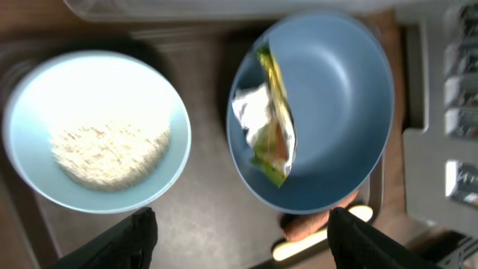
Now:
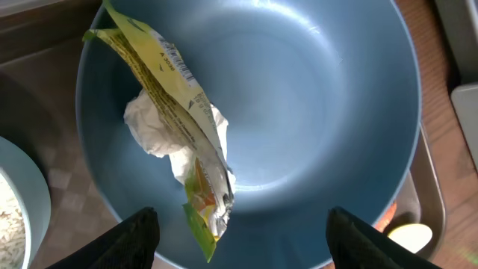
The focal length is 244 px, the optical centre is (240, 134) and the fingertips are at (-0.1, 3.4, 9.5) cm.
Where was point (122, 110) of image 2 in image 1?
[234, 92]
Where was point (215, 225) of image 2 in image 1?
[285, 169]
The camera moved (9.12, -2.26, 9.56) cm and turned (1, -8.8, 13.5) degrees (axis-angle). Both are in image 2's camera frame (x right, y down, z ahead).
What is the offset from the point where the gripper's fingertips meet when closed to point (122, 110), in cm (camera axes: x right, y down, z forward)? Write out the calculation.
In image 1: (234, 92)
Lens distortion: small
Without the rotation = (234, 92) rotated by (-1, 8.8, -13.5) degrees = (262, 94)
Parallax in x = 262 - 122 = 140 px
Pixels from centre = 262 - 240 = 22 px
Depth = (focal length * move right - pixels from centre * move ahead) / parallax = (244 * 9.12 - 22 * 9.56) / 140 = (2225.28 - 210.32) / 140 = 2014.96 / 140 = 14.4 cm
Right of the camera = (x - centre x) * depth / focal length = (122 - 240) * 14.4 / 244 = -7.0 cm
Down from the camera = (y - centre y) * depth / focal length = (110 - 134) * 14.4 / 244 = -1.4 cm
From the fingertips = (right, down, depth) - fingertips = (-7.0, -1.4, 14.4) - (-0.1, 3.4, 9.5) = (-6.9, -4.8, 4.9) cm
If I closed now, would that point be between the fingertips? no
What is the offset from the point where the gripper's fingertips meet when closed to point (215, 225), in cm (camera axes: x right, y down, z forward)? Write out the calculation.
In image 1: (285, 169)
Lens distortion: small
Without the rotation = (285, 169) rotated by (-1, 8.8, -13.5) degrees = (333, 158)
Parallax in x = 333 - 215 = 118 px
Pixels from centre = 333 - 240 = 93 px
Depth = (focal length * move right - pixels from centre * move ahead) / parallax = (244 * 9.12 - 93 * 9.56) / 118 = (2225.28 - 889.08) / 118 = 1336.2 / 118 = 11.3 cm
Right of the camera = (x - centre x) * depth / focal length = (215 - 240) * 11.3 / 244 = -1.2 cm
Down from the camera = (y - centre y) * depth / focal length = (225 - 134) * 11.3 / 244 = 4.2 cm
From the fingertips = (right, down, depth) - fingertips = (-1.2, 4.2, 11.3) - (-0.1, 3.4, 9.5) = (-1.1, 0.8, 1.8) cm
If I closed now, would that point be between the fingertips? maybe
